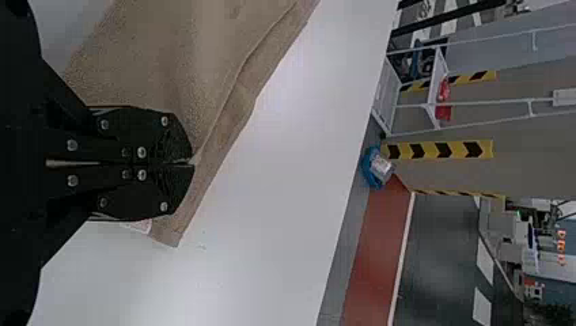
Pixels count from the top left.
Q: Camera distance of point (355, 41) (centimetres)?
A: 60.7 cm.
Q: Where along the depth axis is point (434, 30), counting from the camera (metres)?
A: 3.062 m.
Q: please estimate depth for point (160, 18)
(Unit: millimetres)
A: 287 mm.
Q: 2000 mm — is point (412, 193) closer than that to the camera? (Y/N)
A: N.
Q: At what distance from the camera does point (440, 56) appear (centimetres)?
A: 219.8 cm.
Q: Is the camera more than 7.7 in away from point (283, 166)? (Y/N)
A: Y.
